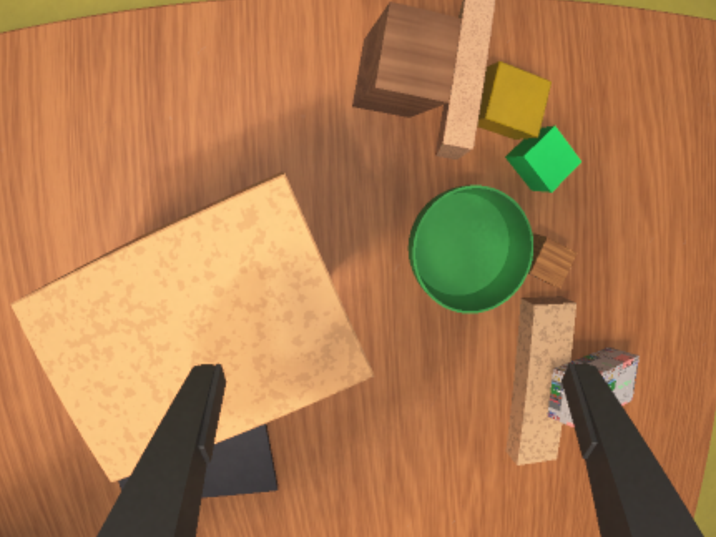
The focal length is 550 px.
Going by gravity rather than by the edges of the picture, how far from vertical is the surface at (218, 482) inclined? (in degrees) 90°.
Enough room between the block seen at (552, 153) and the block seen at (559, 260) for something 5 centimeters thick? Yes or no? No.
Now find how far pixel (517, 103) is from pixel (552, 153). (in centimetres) 5 centimeters.
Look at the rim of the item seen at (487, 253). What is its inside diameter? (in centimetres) 9 centimeters.
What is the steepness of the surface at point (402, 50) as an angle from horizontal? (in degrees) 0°.
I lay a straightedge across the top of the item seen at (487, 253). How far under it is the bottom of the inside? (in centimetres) 3 centimeters.
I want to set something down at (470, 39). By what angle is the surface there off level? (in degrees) 14°.
